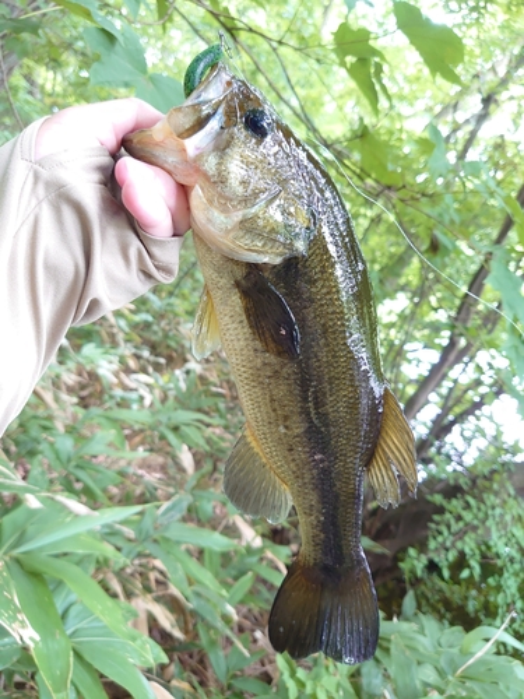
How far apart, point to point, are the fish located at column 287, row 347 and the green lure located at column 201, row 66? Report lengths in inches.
About 6.1 in.
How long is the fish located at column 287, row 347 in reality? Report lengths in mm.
About 352 mm.
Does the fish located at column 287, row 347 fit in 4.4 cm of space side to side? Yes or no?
No.
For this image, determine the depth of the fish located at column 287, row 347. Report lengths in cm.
About 39.3 cm.
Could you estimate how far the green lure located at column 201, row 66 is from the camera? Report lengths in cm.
37.0 cm or so.
